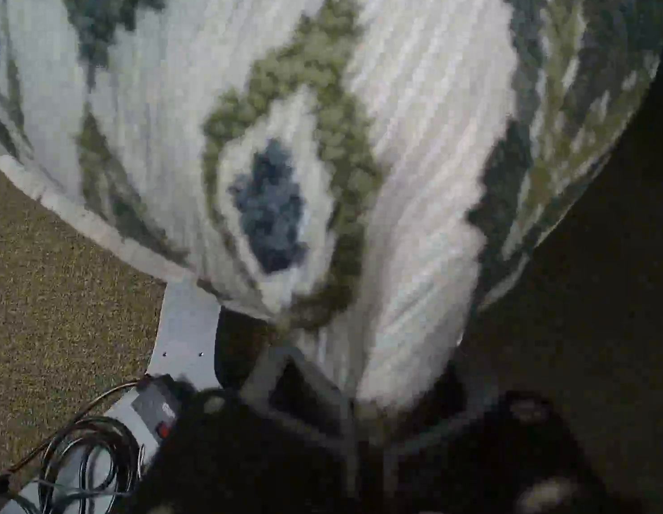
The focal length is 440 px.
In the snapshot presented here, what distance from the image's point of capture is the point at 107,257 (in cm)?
87.6

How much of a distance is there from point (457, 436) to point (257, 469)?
0.109 ft

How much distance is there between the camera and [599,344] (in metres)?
0.17

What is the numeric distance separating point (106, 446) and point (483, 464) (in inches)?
26.49

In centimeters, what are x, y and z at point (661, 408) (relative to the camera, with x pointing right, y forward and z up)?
(12.9, 15.5, -6.3)

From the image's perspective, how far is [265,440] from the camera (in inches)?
2.99

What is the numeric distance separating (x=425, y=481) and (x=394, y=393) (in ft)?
0.07

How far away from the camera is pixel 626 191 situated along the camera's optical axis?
0.585 feet

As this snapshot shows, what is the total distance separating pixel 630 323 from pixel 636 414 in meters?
0.04

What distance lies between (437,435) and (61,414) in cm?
87.7

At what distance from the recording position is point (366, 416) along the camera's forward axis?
8.6 cm

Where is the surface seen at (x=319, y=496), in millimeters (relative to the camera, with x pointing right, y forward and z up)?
(-2, 64, -35)

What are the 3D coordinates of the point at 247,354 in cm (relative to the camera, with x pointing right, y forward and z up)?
(-13.6, 72.1, -15.8)

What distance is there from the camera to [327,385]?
9.1 centimetres

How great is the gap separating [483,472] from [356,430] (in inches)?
1.02

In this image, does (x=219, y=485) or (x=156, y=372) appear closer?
(x=219, y=485)

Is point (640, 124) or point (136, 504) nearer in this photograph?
point (136, 504)

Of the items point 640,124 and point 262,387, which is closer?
point 262,387

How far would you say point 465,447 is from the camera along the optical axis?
0.07 metres

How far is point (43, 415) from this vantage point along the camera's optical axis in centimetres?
76.1

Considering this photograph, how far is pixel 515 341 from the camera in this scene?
182mm

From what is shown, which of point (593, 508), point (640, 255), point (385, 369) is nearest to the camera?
point (593, 508)

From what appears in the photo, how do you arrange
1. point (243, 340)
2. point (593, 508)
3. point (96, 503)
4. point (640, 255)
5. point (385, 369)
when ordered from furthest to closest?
point (243, 340) > point (96, 503) > point (640, 255) > point (385, 369) > point (593, 508)
